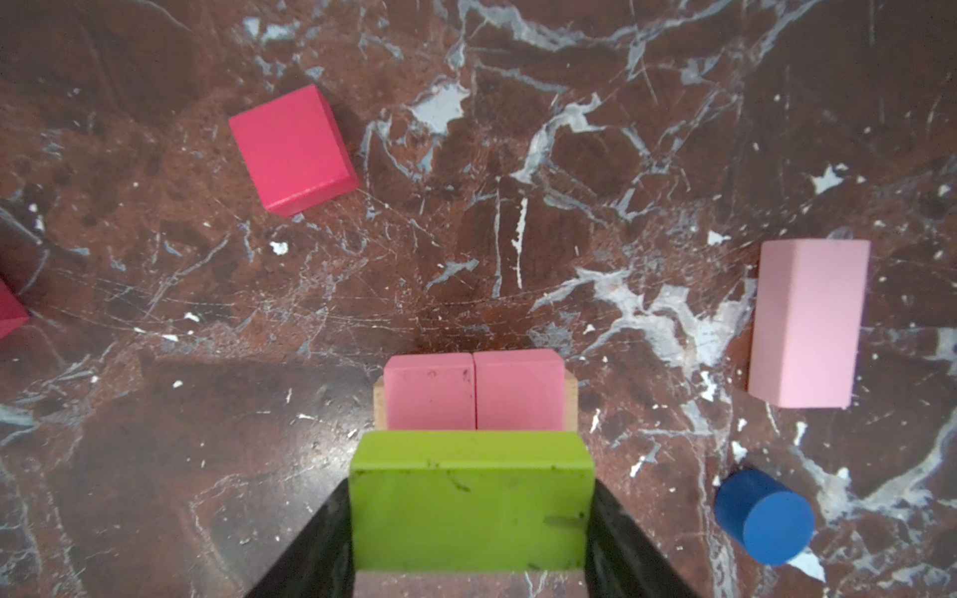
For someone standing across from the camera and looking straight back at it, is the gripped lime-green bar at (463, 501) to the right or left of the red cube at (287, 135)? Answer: Left
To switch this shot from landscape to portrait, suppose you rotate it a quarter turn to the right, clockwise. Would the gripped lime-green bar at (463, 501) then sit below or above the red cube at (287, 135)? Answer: Below
